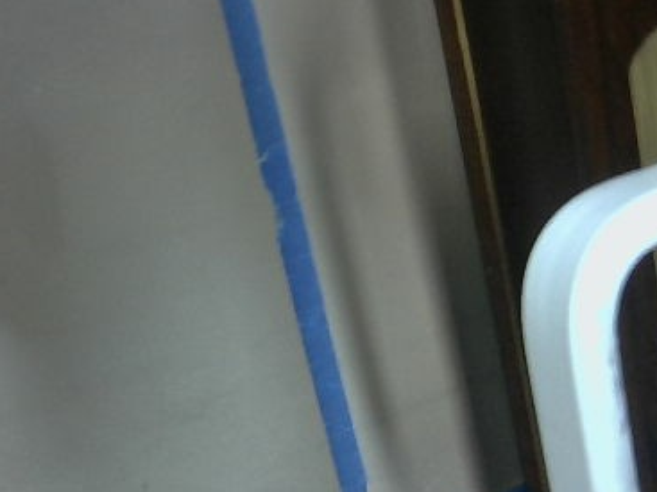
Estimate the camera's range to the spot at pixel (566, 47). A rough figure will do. 210 millimeters
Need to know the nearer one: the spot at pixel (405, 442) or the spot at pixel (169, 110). the spot at pixel (169, 110)
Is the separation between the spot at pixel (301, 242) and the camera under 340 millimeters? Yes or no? yes
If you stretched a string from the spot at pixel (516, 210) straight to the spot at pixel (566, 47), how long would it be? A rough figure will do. 64 millimeters
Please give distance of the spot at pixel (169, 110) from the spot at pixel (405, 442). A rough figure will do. 137 millimeters
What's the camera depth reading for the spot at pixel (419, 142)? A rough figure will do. 275 millimeters
